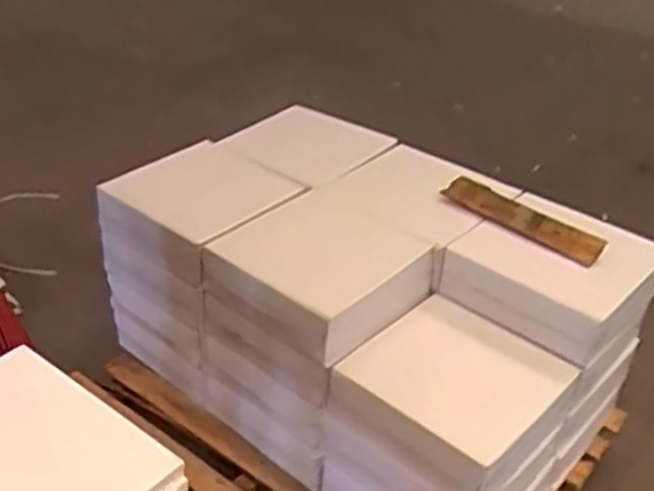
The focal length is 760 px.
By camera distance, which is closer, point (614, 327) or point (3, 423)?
point (3, 423)

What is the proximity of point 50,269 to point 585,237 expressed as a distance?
1.483m

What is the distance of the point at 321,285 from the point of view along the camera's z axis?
1662 millimetres

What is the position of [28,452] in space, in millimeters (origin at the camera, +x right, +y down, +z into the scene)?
(-352, 244, 880)

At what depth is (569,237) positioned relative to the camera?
1.523 m

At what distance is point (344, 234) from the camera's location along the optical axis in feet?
5.507

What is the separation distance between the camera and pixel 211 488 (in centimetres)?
147.3

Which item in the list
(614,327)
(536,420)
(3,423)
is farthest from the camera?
(614,327)

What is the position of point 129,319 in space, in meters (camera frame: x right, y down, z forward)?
(-0.438, 0.163, 1.666)

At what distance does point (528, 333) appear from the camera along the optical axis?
1444 mm

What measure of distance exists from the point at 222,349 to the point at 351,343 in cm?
30.0

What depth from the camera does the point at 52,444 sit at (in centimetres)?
88.3

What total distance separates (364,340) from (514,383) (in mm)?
270

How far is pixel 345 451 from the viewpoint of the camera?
136.5 cm

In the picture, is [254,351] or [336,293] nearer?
[254,351]

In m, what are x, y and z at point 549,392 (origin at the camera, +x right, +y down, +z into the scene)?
(0.379, 0.252, 1.307)

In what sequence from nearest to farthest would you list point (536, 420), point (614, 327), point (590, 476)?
point (536, 420) < point (614, 327) < point (590, 476)

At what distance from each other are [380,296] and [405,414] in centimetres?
21.5

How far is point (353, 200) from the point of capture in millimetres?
1699

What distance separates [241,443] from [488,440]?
0.559 m

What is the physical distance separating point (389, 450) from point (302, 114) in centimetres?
94.7

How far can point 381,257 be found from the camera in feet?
5.693
